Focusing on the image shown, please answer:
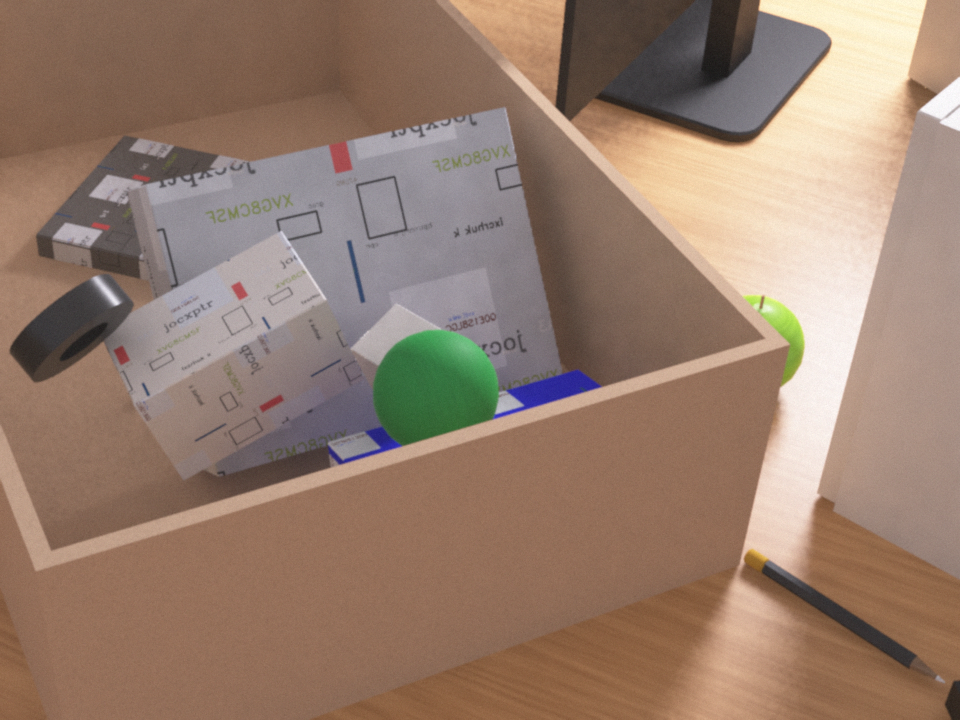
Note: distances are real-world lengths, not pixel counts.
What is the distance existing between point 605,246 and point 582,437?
0.206 metres

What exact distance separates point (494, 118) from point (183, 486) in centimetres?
29.7

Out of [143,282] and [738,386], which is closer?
[738,386]

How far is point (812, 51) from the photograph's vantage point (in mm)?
1428

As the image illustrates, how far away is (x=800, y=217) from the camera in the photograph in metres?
1.242

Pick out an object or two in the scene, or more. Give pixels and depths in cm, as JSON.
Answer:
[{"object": "ball", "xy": [433, 386], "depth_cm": 81.3}, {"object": "pencil", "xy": [838, 614], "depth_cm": 91.7}]

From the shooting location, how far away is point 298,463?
39.21 inches

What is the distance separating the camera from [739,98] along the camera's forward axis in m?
1.357

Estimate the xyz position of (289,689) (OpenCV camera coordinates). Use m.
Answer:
(-0.099, 0.170, 0.827)

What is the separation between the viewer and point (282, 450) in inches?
37.40

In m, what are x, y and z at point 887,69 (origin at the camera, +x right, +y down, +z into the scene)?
(0.365, -0.260, 1.431)

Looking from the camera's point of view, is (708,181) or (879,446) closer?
(879,446)

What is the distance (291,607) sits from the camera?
2.586 feet

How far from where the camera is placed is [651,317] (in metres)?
0.955

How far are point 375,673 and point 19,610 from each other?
18.8 centimetres

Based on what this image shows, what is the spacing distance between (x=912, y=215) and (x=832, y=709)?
0.892ft

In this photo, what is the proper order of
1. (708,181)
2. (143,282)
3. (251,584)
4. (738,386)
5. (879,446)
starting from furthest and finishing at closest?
(708,181)
(143,282)
(879,446)
(738,386)
(251,584)

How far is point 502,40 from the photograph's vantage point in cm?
143.3
